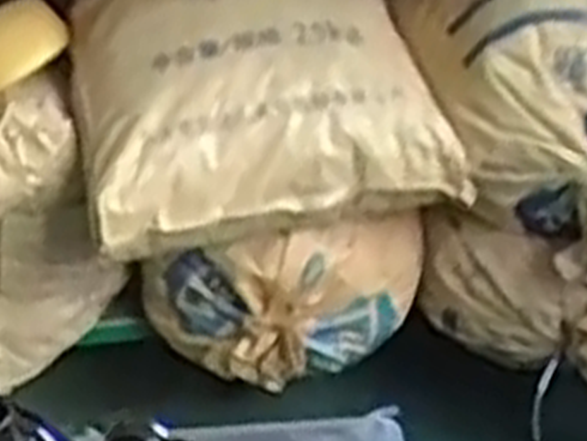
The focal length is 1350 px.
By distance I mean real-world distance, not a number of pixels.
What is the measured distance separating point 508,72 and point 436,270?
10.51 inches

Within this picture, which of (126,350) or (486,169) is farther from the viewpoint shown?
(126,350)

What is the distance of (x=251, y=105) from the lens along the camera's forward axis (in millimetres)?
1571

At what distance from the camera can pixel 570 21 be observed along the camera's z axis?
5.366 feet

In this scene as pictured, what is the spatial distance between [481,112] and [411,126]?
81mm

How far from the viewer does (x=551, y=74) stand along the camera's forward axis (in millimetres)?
1534

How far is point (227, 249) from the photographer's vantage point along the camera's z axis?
1616 mm

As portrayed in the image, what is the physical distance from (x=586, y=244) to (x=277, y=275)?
1.185ft

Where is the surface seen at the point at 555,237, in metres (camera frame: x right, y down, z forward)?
(0.308, 0.021, 1.622)

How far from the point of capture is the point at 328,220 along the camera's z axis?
1.61 metres

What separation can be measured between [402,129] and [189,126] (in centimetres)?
25.0

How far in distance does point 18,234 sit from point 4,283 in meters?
0.08

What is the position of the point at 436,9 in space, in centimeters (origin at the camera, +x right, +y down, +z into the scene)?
(17.6, -26.0, 170.0)

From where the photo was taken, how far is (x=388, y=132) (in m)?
1.58

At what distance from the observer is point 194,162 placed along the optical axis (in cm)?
160.9

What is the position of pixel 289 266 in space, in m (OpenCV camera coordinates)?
(-0.005, 0.056, 1.622)

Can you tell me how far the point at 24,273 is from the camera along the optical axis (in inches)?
66.65

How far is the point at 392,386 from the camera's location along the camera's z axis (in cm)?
184.0

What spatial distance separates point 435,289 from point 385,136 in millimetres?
232

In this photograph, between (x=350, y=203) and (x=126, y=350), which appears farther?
(x=126, y=350)
